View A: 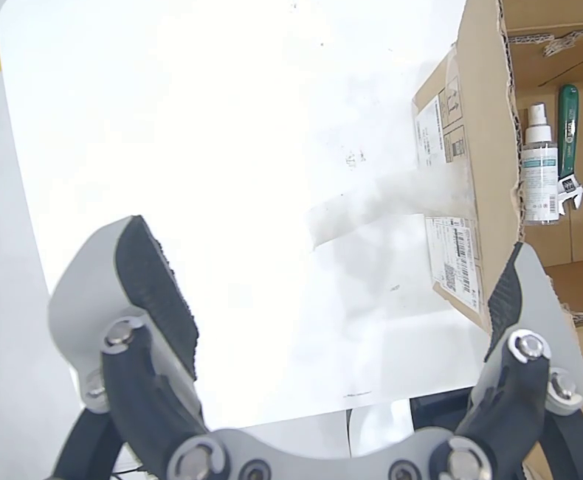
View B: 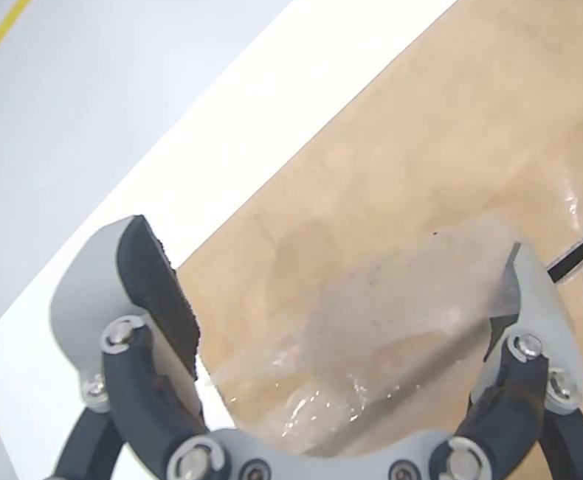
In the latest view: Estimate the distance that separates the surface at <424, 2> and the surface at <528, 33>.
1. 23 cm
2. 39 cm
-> 1.
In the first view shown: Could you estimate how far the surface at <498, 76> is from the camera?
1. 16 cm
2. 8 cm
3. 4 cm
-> 1.
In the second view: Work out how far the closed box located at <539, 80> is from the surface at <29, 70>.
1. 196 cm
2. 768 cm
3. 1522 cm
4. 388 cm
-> 1.
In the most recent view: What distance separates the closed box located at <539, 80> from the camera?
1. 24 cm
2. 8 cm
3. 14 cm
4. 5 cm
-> 3.
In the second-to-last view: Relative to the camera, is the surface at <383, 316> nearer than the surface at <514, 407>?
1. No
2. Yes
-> 1.
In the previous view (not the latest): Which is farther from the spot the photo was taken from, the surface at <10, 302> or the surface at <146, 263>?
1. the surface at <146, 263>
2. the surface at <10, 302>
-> 2.
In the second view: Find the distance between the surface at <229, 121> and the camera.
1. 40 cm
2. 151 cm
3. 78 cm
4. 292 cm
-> 1.
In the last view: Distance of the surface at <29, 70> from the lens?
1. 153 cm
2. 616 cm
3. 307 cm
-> 1.
